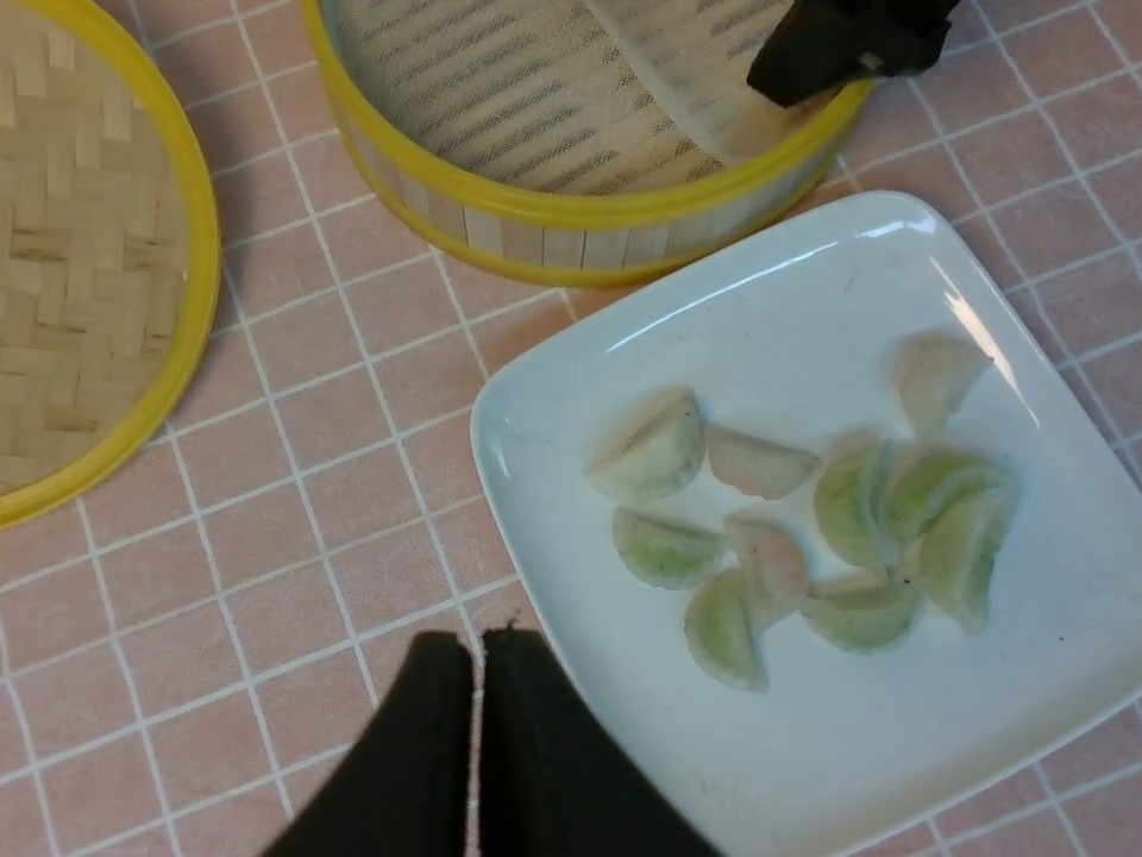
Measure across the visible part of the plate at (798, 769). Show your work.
Real size ≈ 23.9 cm
Opposite edges: (678, 273), (976, 791)
Size in the image = √((976 − 678)² + (791 − 273)²) = 598 px
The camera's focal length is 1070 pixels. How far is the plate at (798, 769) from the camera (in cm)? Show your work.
Distance = focal length × real size ÷ size in the image = 1070 × 23.9 ÷ 598 = 42.8 cm
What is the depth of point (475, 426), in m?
0.450
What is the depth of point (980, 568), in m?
0.429
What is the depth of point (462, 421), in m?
0.480
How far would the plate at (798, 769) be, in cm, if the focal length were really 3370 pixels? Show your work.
Distance = focal length × real size ÷ size in the image = 3370 × 23.9 ÷ 598 = 134.7 cm
